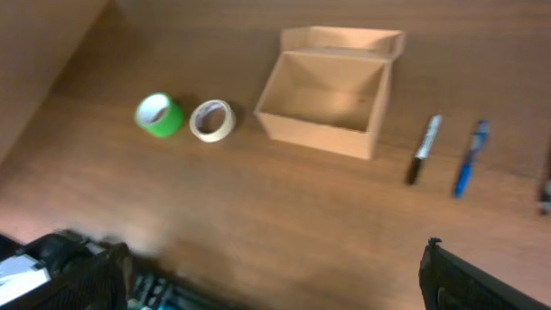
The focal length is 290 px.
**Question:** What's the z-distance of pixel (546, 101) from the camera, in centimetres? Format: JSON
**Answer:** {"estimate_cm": 46.3}

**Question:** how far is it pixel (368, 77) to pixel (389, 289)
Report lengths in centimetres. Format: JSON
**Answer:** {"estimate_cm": 34.5}

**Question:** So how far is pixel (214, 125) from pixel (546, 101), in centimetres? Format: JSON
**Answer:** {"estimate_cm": 59.9}

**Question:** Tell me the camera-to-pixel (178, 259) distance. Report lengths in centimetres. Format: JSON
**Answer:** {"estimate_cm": 54.5}

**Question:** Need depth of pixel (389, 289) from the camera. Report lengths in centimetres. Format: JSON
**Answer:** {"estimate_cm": 42.7}

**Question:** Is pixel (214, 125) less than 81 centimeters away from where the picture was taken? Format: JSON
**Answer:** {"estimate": true}

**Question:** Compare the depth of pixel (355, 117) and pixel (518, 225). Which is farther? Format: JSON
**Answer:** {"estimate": "pixel (355, 117)"}

